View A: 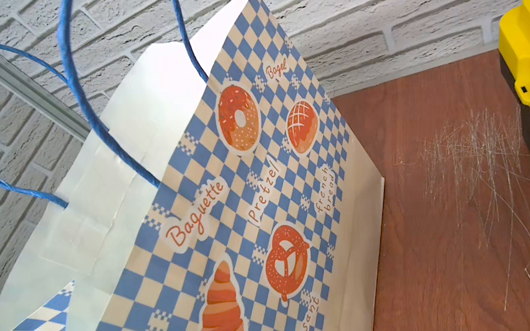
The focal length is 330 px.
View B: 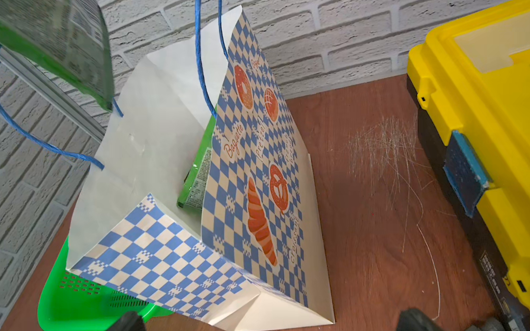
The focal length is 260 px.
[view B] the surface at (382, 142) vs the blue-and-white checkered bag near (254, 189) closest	The blue-and-white checkered bag near (254, 189).
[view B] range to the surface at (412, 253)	0.346 meters.
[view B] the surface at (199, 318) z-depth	0.307 meters.
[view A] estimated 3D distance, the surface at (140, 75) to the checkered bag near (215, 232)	0.206 meters.
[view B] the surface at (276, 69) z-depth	0.634 meters.
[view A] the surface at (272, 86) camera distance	0.280 meters.
